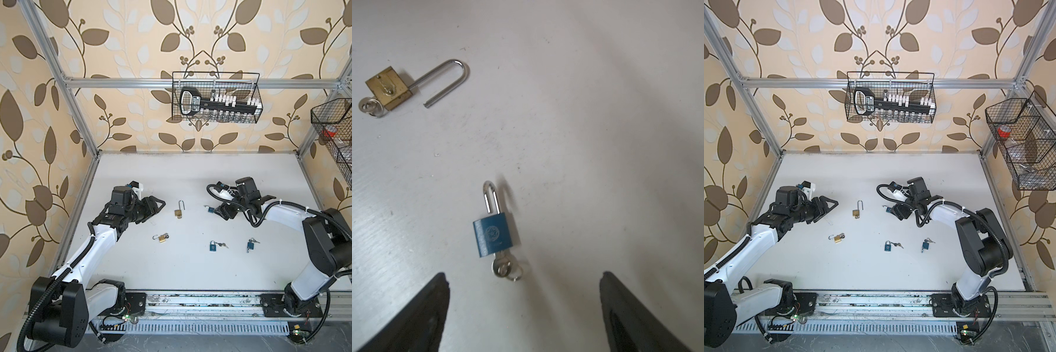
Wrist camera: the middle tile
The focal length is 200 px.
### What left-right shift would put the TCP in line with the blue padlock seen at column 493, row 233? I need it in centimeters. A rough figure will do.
2 cm to the left, approximately.

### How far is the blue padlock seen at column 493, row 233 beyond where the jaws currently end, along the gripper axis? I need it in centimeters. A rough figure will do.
I'd say 5 cm.

